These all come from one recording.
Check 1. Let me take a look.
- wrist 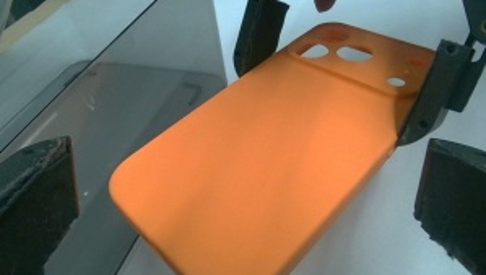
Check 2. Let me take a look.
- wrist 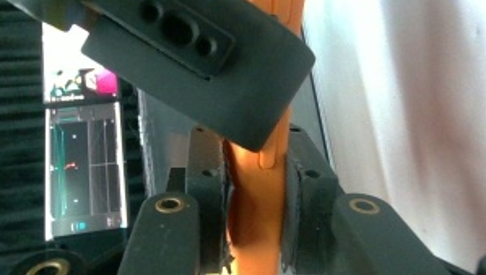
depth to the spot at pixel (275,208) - 87 millimetres
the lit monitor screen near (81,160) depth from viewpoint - 1451 millimetres
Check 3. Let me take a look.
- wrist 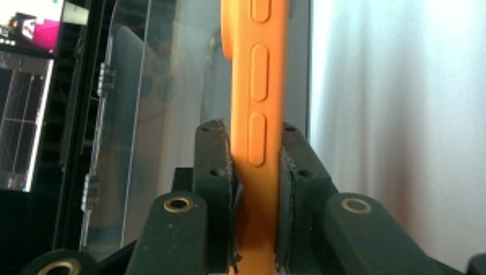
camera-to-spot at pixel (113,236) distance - 306 millimetres
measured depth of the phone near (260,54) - 82 millimetres
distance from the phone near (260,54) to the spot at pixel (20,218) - 1441 millimetres
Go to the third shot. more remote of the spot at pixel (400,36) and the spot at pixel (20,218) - The spot at pixel (20,218)
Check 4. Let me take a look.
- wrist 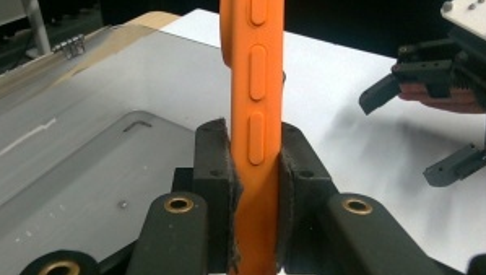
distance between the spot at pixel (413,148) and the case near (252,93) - 338 millimetres
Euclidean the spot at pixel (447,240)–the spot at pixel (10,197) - 352 millimetres
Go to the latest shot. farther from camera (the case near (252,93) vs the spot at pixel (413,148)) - The spot at pixel (413,148)
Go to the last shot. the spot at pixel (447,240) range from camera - 292 millimetres
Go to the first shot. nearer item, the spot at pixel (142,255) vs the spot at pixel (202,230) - The spot at pixel (202,230)
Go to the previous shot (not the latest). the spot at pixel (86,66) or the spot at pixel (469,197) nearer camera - The spot at pixel (469,197)
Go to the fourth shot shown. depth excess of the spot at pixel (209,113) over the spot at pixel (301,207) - 261 millimetres
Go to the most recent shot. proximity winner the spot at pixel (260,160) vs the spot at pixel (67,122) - The spot at pixel (260,160)
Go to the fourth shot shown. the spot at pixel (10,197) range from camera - 275 millimetres
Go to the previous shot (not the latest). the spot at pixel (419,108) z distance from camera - 149 millimetres
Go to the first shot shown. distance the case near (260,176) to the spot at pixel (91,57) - 262 millimetres
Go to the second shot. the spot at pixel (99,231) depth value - 1423 millimetres
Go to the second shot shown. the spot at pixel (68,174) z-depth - 1434 millimetres
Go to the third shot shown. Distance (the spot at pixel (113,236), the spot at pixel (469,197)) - 270 millimetres
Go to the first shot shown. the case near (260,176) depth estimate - 128 millimetres
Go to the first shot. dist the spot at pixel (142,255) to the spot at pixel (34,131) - 97 millimetres
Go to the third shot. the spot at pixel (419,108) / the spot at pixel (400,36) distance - 35 millimetres
